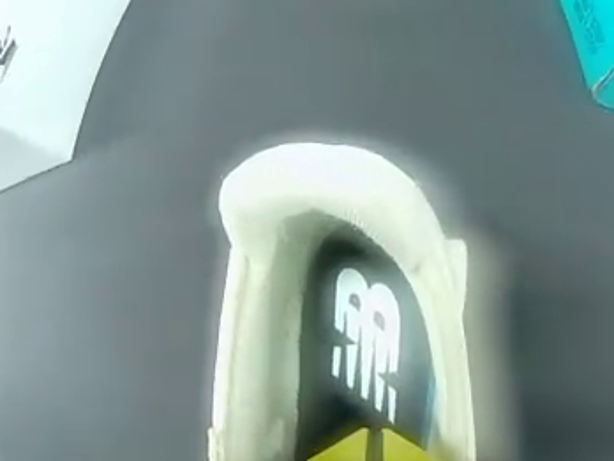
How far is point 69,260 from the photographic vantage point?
0.830ft

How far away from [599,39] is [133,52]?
1.135 feet

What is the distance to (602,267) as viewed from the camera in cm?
14.9

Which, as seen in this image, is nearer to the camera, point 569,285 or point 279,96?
point 569,285

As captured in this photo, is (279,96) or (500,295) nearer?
(500,295)

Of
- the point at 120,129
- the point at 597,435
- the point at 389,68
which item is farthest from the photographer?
the point at 120,129

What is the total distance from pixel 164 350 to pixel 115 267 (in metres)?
0.070

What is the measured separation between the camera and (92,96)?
0.286 metres

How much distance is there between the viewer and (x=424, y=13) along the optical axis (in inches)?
8.24

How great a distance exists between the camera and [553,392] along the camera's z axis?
143 millimetres

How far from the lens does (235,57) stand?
24.1 centimetres

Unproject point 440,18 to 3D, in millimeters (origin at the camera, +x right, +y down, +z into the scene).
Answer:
(77, -143, 205)

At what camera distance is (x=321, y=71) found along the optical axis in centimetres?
21.8

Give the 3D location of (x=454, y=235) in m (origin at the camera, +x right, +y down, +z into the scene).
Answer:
(0.073, 0.001, 0.175)

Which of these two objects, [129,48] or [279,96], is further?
[129,48]

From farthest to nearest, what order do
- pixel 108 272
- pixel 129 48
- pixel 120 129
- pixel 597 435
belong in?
pixel 129 48 > pixel 120 129 > pixel 108 272 > pixel 597 435

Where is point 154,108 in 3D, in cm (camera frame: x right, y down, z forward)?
(-11.6, -9.3, 25.3)

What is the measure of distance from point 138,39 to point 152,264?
0.213 meters

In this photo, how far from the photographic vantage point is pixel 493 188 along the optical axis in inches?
6.87

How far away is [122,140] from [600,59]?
0.320 metres

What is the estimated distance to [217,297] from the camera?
0.673 ft

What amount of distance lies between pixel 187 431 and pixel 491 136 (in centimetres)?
24.5
